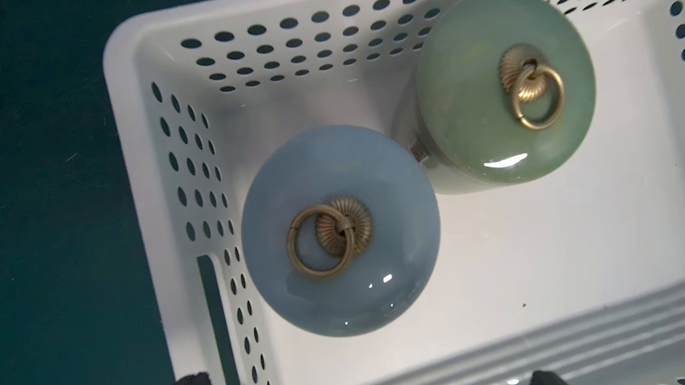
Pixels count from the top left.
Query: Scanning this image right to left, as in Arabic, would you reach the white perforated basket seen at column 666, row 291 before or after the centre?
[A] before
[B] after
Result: [A] before
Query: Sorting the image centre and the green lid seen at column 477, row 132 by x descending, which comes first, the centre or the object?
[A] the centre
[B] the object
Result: [B] the object
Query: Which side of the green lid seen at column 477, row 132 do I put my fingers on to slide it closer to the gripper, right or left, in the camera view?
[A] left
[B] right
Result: [B] right
